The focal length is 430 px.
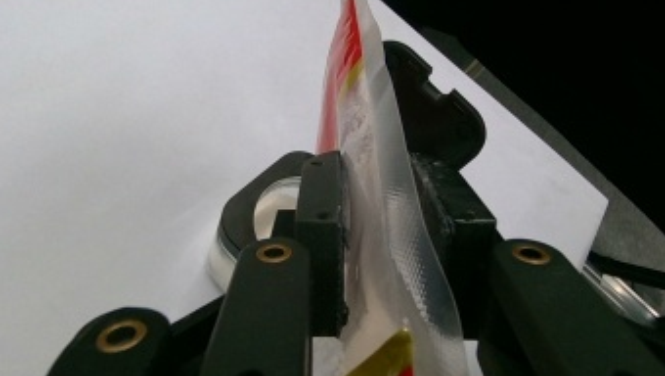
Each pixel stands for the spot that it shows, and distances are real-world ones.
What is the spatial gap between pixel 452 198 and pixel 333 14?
1.246 ft

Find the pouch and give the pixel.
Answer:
(378,204)

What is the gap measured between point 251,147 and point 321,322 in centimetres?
25.9

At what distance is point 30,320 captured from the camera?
0.234 meters

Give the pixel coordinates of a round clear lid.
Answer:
[255,228]

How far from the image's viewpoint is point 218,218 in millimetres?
296

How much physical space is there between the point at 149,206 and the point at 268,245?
0.234 metres

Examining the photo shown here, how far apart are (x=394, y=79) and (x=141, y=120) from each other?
0.198 meters

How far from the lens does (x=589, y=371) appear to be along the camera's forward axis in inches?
2.06

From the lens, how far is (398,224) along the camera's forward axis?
8.2 cm

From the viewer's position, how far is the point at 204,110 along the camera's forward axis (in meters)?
0.329

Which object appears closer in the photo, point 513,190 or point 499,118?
point 513,190

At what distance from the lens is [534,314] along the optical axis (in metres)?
0.062

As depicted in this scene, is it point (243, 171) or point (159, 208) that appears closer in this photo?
point (159, 208)

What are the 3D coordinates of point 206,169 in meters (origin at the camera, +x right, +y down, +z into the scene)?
(-0.092, -0.014, 0.309)

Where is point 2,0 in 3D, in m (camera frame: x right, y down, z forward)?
(-0.243, -0.138, 0.308)

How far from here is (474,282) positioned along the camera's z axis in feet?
0.274

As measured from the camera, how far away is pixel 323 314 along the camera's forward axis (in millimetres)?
84

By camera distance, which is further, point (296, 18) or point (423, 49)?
point (423, 49)
